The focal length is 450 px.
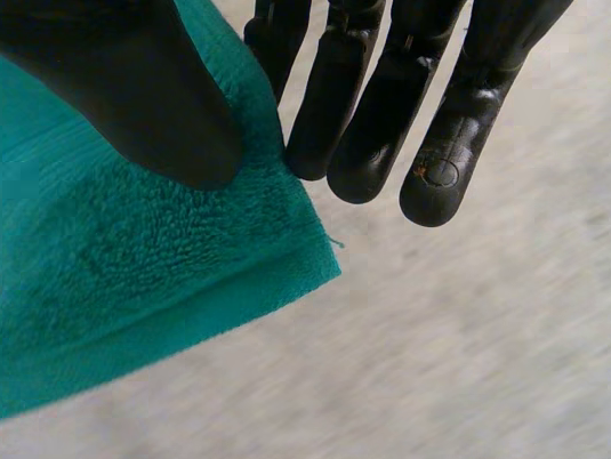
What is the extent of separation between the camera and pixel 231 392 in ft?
1.893

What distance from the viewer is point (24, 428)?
55.6 cm

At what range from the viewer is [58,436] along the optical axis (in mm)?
559

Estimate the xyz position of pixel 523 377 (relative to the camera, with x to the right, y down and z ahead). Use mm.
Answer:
(287, 194, 605)

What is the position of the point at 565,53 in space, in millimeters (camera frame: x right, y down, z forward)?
(375, -255, 647)

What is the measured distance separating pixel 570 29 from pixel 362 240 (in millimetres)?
437

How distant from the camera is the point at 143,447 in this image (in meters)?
0.564

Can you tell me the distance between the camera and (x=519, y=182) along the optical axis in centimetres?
62.8

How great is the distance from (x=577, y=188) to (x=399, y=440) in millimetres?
419

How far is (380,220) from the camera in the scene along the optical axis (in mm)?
609

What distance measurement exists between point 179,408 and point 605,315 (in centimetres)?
57.7

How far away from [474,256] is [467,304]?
0.065 meters

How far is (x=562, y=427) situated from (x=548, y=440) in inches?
0.97

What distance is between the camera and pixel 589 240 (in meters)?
0.628

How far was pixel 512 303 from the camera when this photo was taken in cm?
61.2

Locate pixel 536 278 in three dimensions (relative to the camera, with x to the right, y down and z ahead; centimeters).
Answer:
(31.1, 6.5, 61.8)

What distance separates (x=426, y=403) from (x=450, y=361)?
6.3 centimetres

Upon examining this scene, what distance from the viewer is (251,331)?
1.921ft
